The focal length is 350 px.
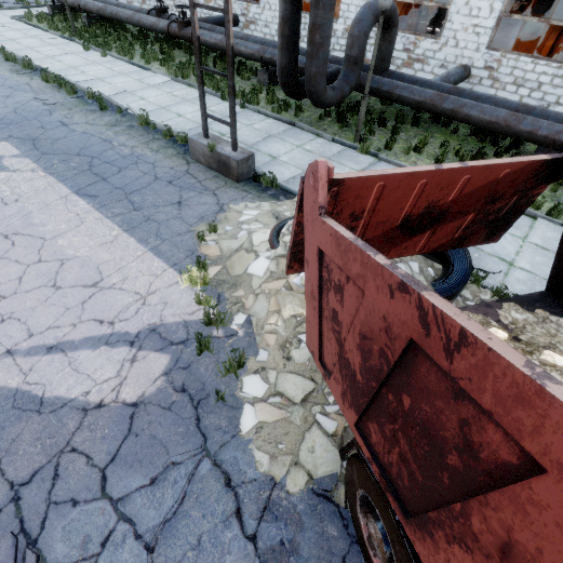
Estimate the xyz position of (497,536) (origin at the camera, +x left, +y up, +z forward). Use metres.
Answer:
(-0.79, -0.93, 1.31)

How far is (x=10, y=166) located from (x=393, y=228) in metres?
9.13

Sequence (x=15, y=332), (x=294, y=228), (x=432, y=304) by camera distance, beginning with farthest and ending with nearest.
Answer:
(x=15, y=332), (x=294, y=228), (x=432, y=304)

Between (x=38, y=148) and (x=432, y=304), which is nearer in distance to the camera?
(x=432, y=304)

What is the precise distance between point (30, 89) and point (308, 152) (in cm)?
1028

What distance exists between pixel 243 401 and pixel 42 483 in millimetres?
2260

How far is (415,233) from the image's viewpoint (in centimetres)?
406

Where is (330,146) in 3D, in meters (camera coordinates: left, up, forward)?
(-1.41, 3.92, 9.78)

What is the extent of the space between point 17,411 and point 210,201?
496cm

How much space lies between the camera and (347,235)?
7.24ft

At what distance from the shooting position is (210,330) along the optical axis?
525cm

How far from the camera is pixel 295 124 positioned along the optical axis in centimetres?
1061

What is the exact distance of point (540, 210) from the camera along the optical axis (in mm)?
7986

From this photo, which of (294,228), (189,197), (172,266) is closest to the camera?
(294,228)

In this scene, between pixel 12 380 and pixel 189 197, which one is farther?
pixel 189 197

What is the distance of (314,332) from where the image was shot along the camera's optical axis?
3189 mm

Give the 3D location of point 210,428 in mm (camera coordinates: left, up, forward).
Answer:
(860, -1762, 4283)

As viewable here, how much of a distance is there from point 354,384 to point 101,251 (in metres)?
5.58

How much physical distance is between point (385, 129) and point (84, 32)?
17373 mm

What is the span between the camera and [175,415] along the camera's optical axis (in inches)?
170

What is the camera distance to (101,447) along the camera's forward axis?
13.4 feet

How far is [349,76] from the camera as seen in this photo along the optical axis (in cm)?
982

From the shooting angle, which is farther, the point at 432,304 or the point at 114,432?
the point at 114,432
